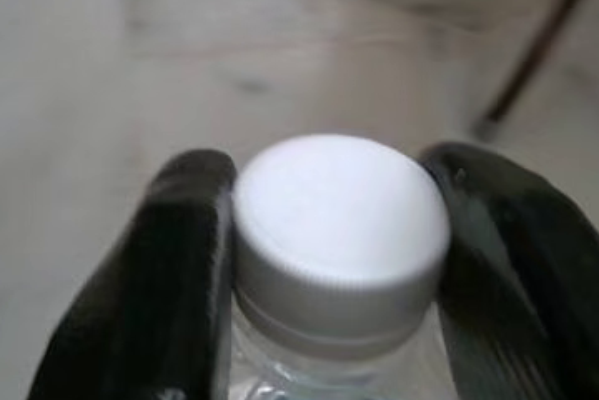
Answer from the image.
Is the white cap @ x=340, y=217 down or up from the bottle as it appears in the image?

Up

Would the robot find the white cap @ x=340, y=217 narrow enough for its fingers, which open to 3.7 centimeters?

Yes

